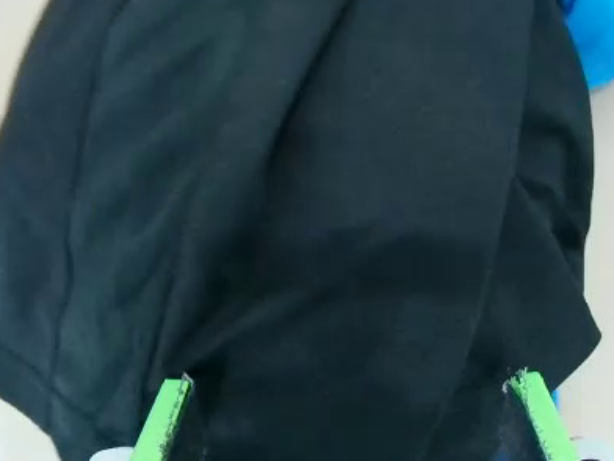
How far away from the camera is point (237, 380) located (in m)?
0.141

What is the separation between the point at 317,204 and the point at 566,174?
90 mm

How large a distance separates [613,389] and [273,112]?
0.761 ft

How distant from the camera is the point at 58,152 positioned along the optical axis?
165 millimetres

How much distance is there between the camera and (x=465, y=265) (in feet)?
0.430

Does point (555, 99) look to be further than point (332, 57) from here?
Yes

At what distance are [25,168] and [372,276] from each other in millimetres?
117

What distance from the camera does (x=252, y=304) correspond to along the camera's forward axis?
0.140 m

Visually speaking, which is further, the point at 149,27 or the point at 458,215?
the point at 149,27

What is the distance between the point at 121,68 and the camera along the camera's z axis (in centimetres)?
15.6

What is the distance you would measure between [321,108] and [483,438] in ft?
0.349

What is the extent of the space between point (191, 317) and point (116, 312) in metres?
0.028

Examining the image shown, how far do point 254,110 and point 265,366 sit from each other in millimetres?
64

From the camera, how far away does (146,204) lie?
5.95 inches

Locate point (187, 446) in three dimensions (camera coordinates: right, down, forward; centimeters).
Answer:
(-2.7, 4.8, 11.8)

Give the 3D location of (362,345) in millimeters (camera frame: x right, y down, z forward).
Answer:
(14, 28, 138)

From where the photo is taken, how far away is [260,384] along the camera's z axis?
14.1 centimetres

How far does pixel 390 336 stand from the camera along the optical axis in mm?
137

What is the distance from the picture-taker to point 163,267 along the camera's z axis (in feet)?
0.485

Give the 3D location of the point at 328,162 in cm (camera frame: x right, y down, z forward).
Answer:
(0.5, -1.7, 14.2)
